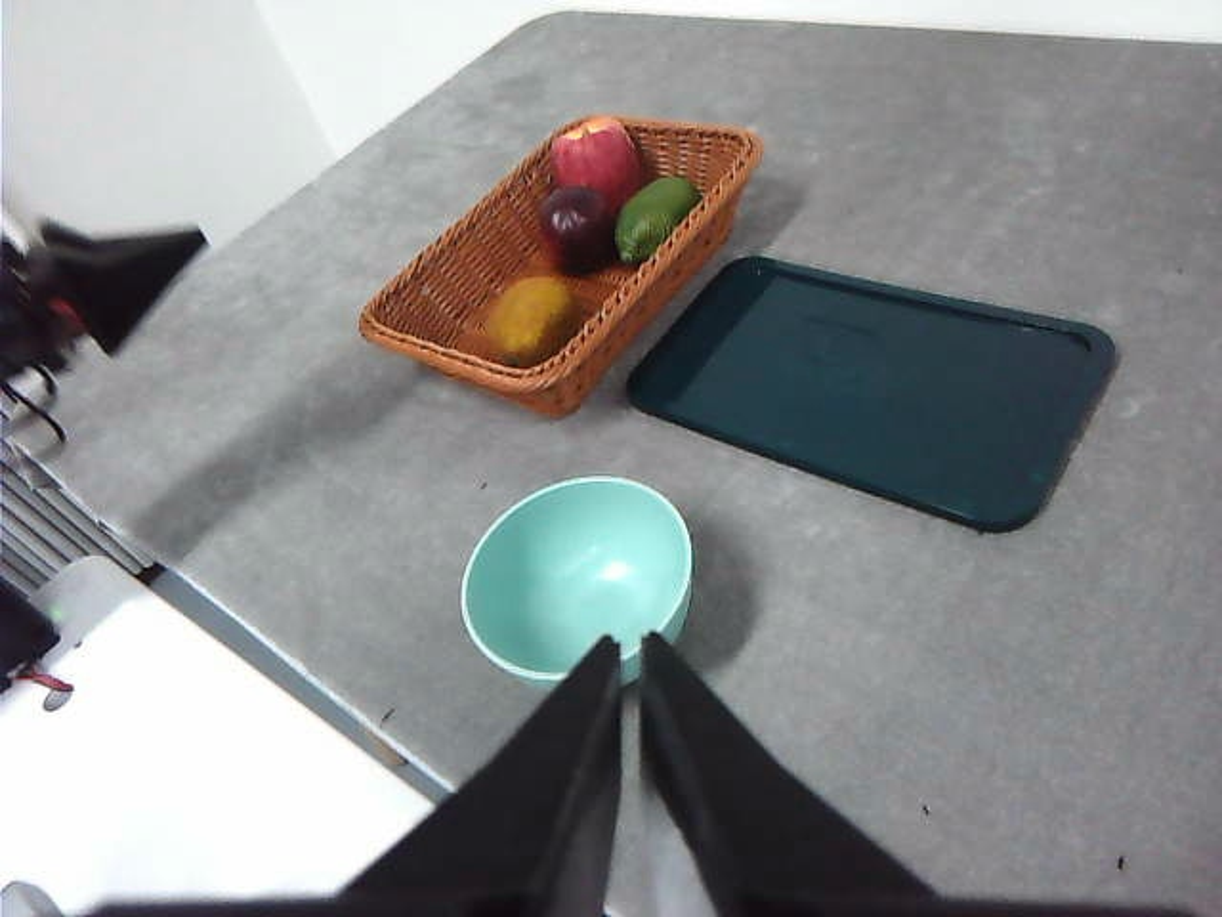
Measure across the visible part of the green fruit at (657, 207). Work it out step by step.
Real size ≈ 7.3 cm
Opposite edges: (618, 252), (684, 178)
Size in the image = √((684 - 618)² + (252 - 178)²) = 99 px
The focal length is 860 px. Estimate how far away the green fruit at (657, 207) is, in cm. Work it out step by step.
Distance = focal length × real size / size in the image = 860 × 7.3 / 99 = 63.4 cm
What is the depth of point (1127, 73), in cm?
69.2
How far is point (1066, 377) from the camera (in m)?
0.499
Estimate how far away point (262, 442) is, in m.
0.648
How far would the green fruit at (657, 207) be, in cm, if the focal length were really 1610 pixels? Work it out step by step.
Distance = focal length × real size / size in the image = 1610 × 7.3 / 99 = 118.7 cm
